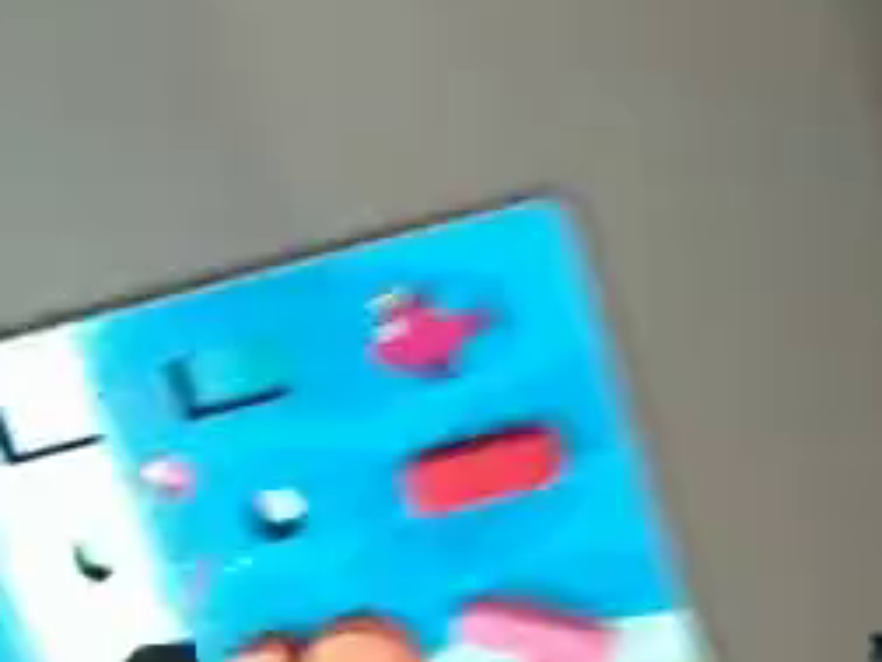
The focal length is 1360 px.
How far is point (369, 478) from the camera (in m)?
0.305
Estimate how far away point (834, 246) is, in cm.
29.3
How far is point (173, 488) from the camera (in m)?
0.307
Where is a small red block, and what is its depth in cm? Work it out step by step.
Location: (502, 464)
Opposite edges: (408, 491), (560, 449)
Size in pixels = √((560 − 408)² + (491 − 449)²) = 158 px
Real size ≈ 3.6 cm
Depth = focal length × real size ÷ size in pixels = 1360 × 3.6 ÷ 158 = 31.0 cm
